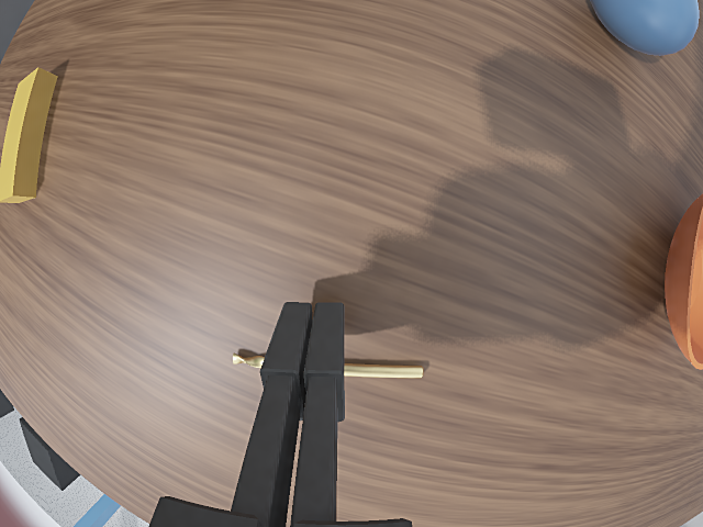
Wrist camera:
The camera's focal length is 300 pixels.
Prompt: fingertips to the bowl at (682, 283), full move in tool frame pls
Give it in cm. No need to be exact.
Response: right by 16 / up by 2 / back by 2

Prompt: fingertips to the block, full move in tool frame pls
Give it in cm. No need to be exact.
Response: left by 18 / up by 8 / forward by 4

Prompt: fingertips to the drill bit, full move in tool frame pls
Give it in cm. No need to be exact.
Response: right by 1 / down by 2 / back by 0

